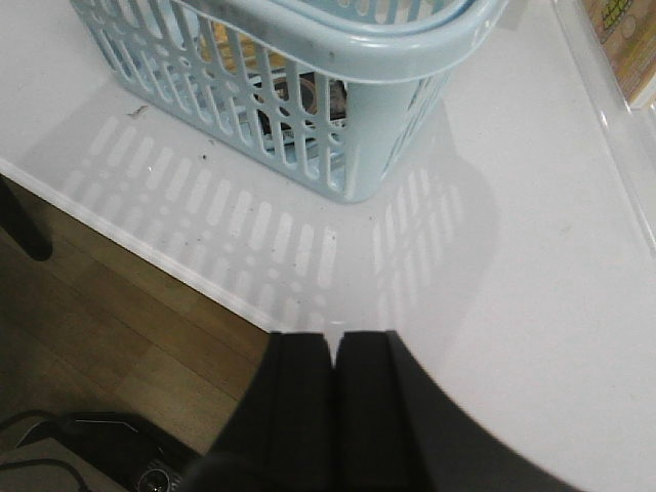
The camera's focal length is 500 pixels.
Query: quick q: pixel (x=488, y=87) farther from cam than pixel (x=436, y=29)?
Result: Yes.
Query: Are the camera and pixel (x=239, y=86) separated by more than 210 millimetres?
Result: Yes.
Query: Which one's further back, pixel (x=575, y=171) or pixel (x=579, y=327)?
Result: Pixel (x=575, y=171).
Query: how far away is pixel (x=575, y=171) from pixel (x=114, y=147)
No need to be exact. Write numbers in words.
Result: Three hundred seventy-seven millimetres.
